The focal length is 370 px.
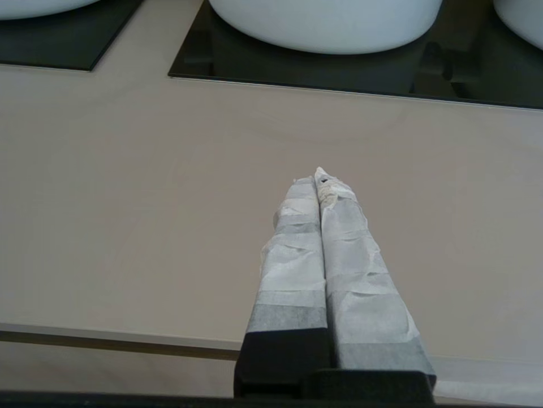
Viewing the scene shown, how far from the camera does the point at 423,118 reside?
0.332m

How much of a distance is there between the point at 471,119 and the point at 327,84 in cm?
14.0

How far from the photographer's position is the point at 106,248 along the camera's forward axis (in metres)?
0.251

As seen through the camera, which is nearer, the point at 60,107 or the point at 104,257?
the point at 104,257

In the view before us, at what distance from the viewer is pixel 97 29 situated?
1.352ft

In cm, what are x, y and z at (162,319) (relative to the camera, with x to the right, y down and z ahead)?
(-6.6, 7.0, 22.3)

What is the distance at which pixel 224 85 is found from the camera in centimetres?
35.6

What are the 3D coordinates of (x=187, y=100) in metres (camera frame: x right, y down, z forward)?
(-0.078, -0.097, 0.344)

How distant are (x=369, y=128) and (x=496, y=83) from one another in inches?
6.32

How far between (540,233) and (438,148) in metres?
0.103

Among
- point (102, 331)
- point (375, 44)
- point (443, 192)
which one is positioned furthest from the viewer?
point (375, 44)

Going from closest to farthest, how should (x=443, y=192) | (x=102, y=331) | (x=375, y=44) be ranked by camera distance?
(x=102, y=331)
(x=443, y=192)
(x=375, y=44)

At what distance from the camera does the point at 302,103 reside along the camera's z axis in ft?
1.122

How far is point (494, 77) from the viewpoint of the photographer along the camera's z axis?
1.201 feet

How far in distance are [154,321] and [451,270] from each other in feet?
0.642

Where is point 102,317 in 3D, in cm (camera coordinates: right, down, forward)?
(-10.2, 6.9, 22.3)

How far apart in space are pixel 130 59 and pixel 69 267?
9.34 inches

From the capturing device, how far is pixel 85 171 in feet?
0.960

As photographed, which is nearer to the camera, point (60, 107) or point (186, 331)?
point (186, 331)

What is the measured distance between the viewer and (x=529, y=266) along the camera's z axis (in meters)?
0.243

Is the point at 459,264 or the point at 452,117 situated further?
the point at 452,117

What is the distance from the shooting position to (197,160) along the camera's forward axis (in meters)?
0.299

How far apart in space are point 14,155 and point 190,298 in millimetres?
200
